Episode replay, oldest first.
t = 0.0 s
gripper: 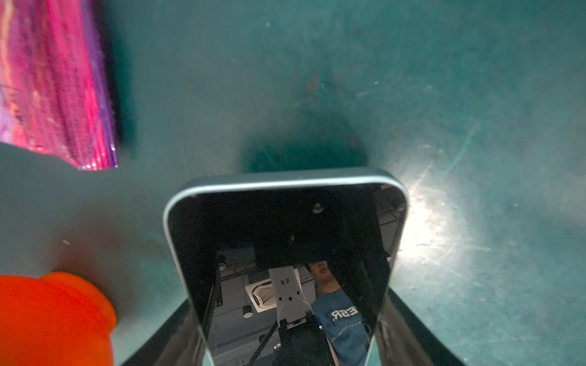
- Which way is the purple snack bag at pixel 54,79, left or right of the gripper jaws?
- The purple snack bag at pixel 54,79 is positioned to the gripper's left.
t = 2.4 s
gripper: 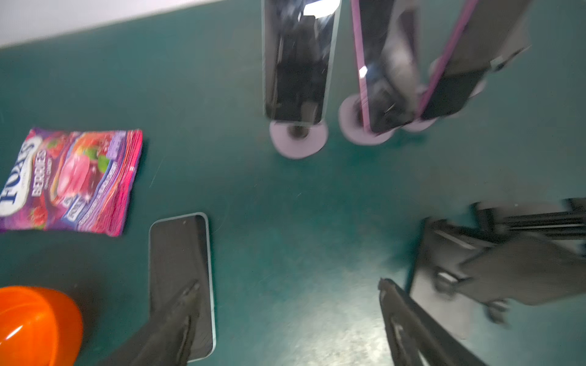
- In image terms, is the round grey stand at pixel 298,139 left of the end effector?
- No.
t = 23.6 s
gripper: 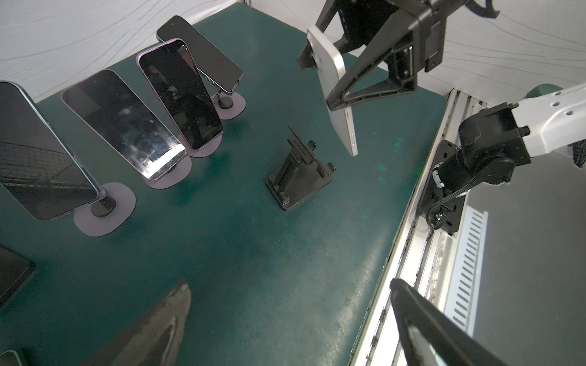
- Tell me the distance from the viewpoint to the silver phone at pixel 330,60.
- Looking through the camera, the silver phone at pixel 330,60 is about 18 cm away.
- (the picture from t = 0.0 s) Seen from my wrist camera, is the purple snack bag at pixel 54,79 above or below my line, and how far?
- Aligning the fingers with the purple snack bag at pixel 54,79, as seen in the wrist camera, takes a vertical move of 8 cm up.
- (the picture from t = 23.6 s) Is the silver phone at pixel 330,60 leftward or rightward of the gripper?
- Aligning the TCP with the silver phone at pixel 330,60 requires a shift to the right.
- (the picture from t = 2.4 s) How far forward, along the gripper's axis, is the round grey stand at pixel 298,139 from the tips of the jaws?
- Moving straight along its axis, the tool tip reaches the level of the round grey stand at pixel 298,139 after 23 cm.
